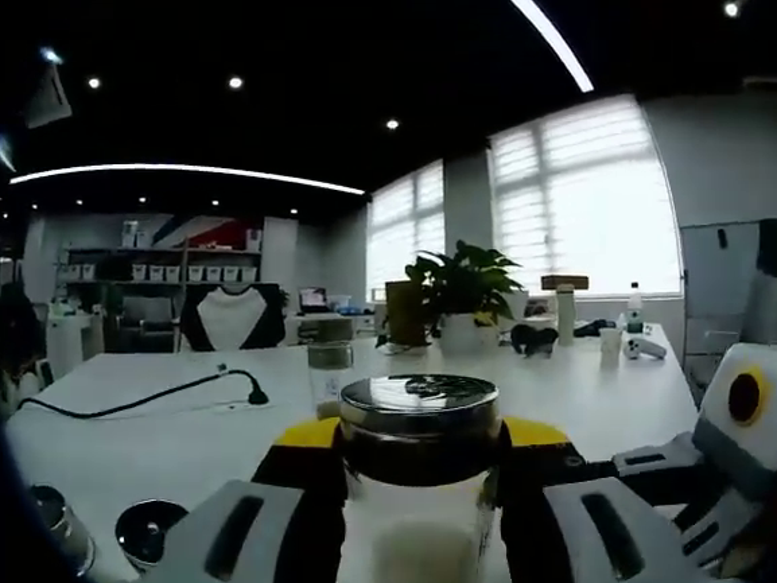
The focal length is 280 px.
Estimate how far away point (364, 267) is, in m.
4.40
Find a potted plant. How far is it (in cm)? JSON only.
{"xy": [466, 284], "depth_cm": 88.7}
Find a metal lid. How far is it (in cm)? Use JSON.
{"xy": [397, 405], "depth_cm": 7.9}
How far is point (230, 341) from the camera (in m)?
0.90
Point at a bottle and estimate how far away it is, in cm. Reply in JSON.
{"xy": [634, 304], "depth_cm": 81.4}
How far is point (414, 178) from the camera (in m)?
3.59
